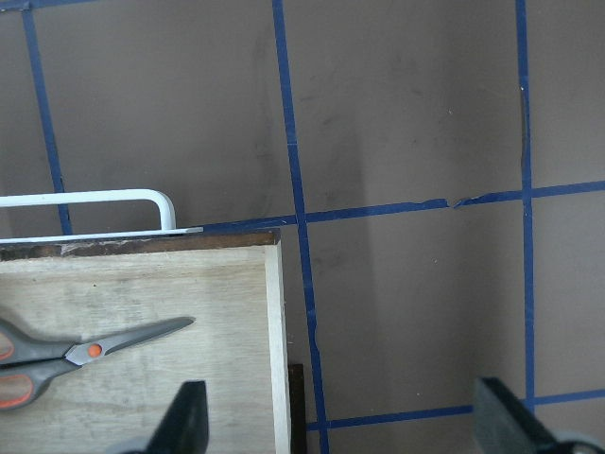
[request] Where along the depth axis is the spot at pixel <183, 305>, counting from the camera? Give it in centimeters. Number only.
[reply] 35.2
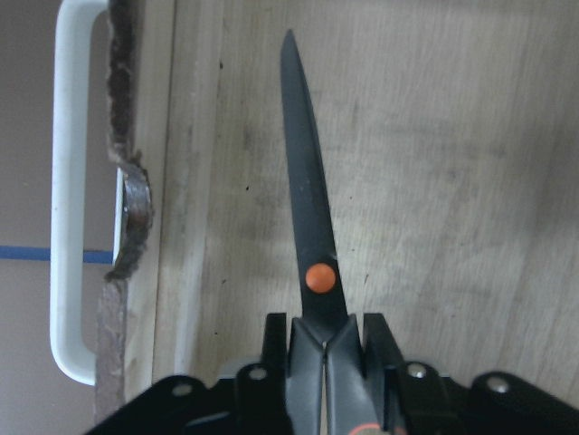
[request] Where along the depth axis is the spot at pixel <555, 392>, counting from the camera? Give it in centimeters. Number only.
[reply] 21.7
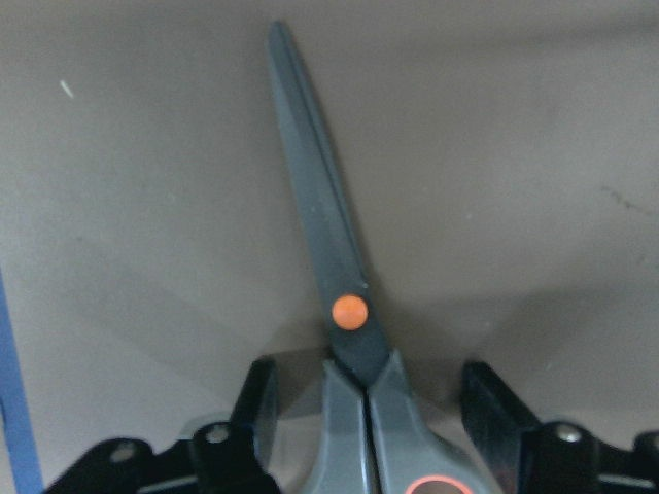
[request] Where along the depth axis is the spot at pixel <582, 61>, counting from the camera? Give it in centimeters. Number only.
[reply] 12.6
